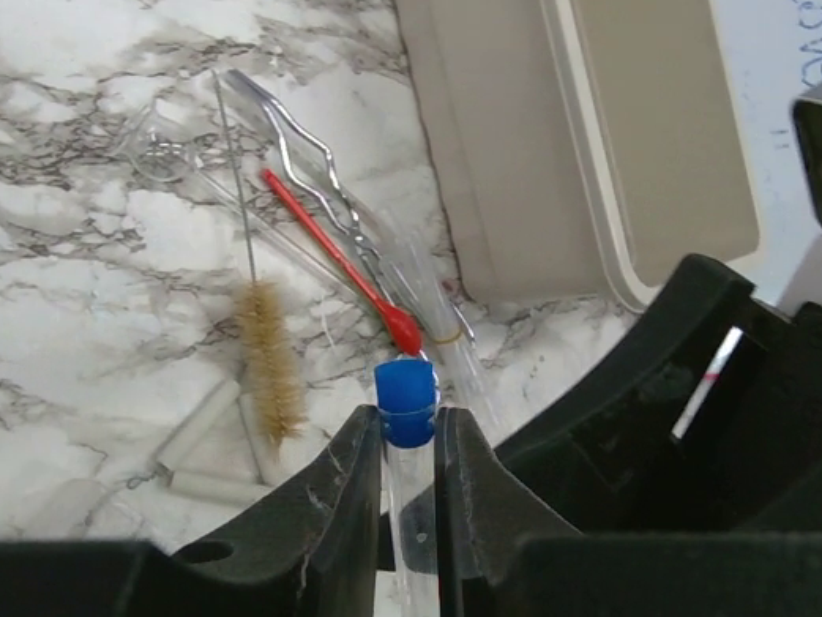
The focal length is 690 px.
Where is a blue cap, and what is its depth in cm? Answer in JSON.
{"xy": [406, 381], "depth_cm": 14.2}
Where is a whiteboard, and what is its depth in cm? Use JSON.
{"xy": [811, 3], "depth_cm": 63.6}
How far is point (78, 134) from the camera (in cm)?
32.4
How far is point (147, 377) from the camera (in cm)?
33.3
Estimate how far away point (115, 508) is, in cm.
31.6
